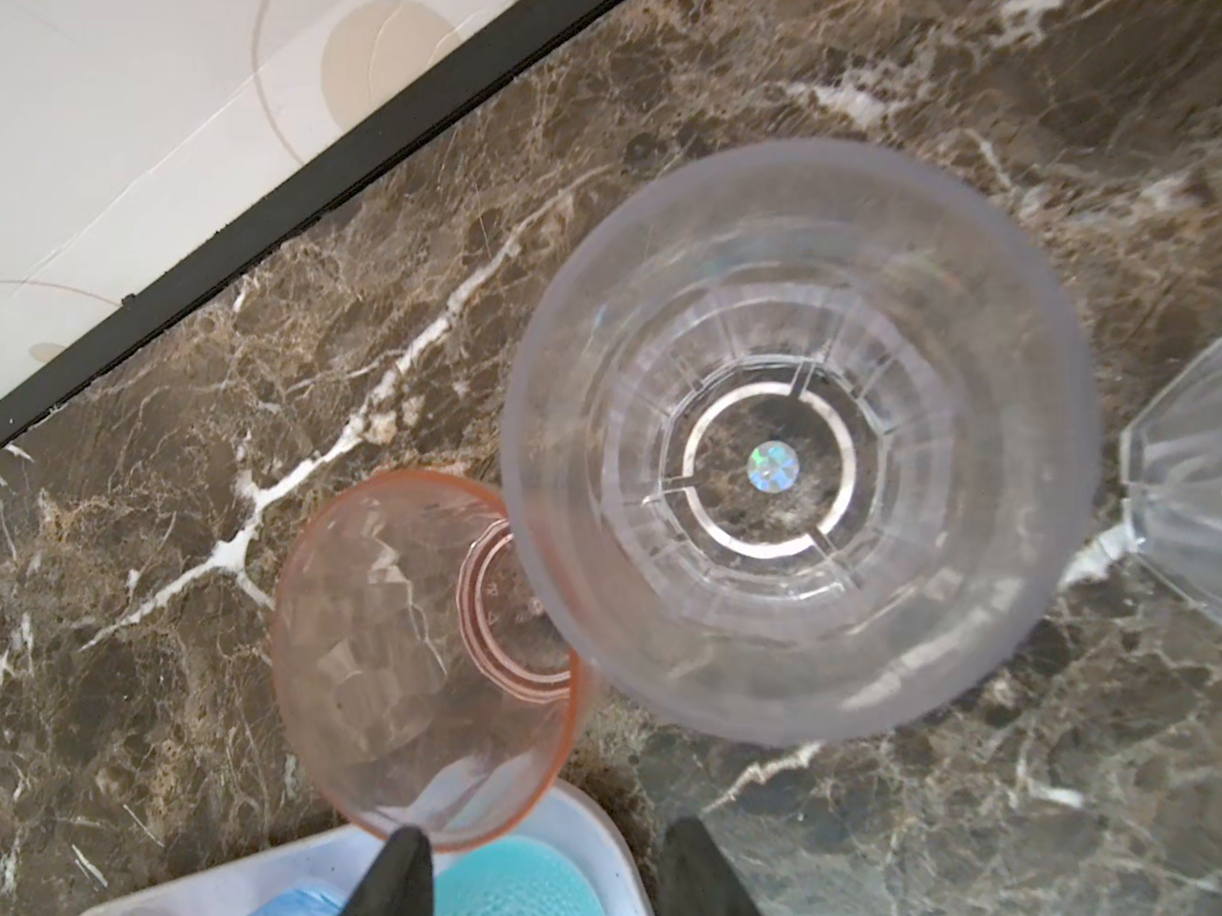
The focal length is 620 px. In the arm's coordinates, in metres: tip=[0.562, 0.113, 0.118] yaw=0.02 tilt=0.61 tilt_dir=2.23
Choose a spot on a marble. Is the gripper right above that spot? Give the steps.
Marble: pixel (1119, 863)
Where the gripper would land: (669, 688)
Error right in the image ~ 0.107 m
Error up in the image ~ -0.030 m
Image right, in the arm's axes = (cos(yaw), sin(yaw)) = (cos(0.02), sin(0.02)) = (1.000, 0.020)
Image up, in the arm's axes = (-sin(yaw), cos(yaw)) = (-0.020, 1.000)
Move = error right * image right + error up * image up = 0.107 * (1.000, 0.020) + (-0.030) * (-0.020, 1.000) = (0.108, -0.028) m
Goal = tip + move = (0.562, 0.113) + (0.108, -0.028) = (0.670, 0.085) m
Length of the move = sqrt(0.108**2 + (-0.028)**2) = 0.112 m
Lined up (within 0.02 m)? 0.112 >= 0.02, so no
